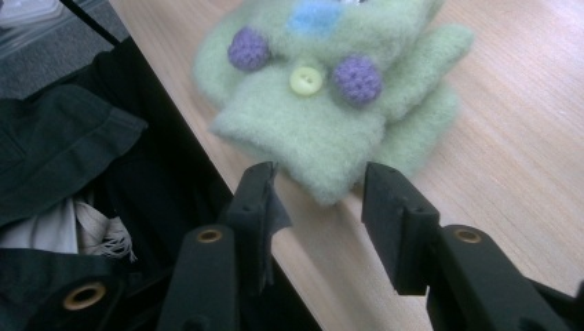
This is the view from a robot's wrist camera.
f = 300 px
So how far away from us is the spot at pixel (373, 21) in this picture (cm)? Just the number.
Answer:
9.4
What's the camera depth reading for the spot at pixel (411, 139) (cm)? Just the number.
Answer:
12.7
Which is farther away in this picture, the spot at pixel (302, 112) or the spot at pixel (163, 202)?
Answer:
spot at pixel (163, 202)
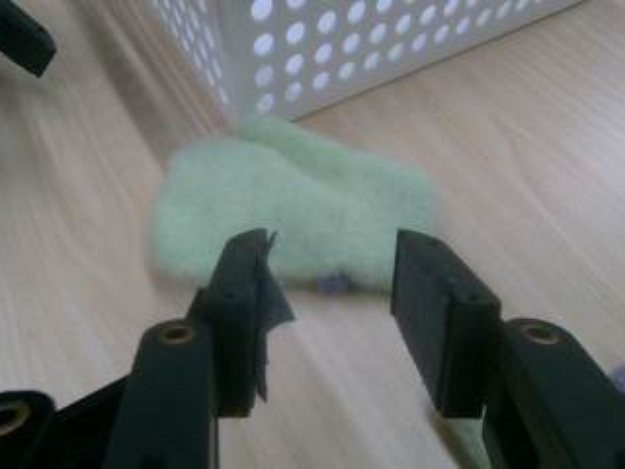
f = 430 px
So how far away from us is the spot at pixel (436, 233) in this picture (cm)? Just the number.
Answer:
19.1
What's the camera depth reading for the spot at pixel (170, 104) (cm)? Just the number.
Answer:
22.3
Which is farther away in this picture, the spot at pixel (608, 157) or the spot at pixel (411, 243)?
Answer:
spot at pixel (608, 157)
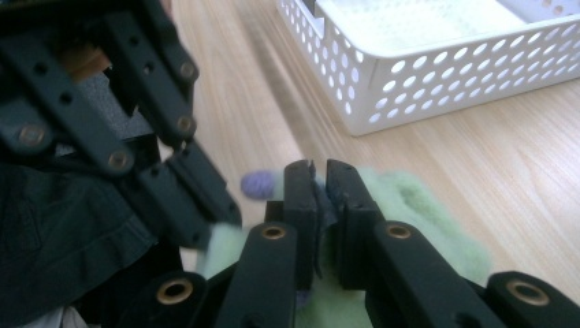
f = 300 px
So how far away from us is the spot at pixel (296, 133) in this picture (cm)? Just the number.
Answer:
23.3
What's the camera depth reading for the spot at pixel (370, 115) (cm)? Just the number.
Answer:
20.8
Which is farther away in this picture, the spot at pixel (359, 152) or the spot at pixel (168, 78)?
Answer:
spot at pixel (359, 152)
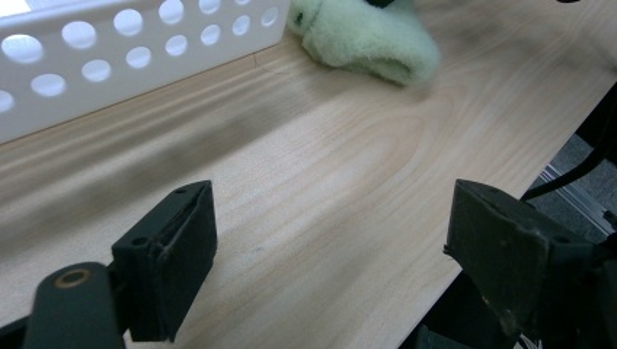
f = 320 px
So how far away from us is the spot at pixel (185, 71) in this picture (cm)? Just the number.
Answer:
13.8
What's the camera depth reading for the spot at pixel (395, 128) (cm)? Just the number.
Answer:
16.1
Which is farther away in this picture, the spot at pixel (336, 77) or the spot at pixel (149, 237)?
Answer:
spot at pixel (336, 77)
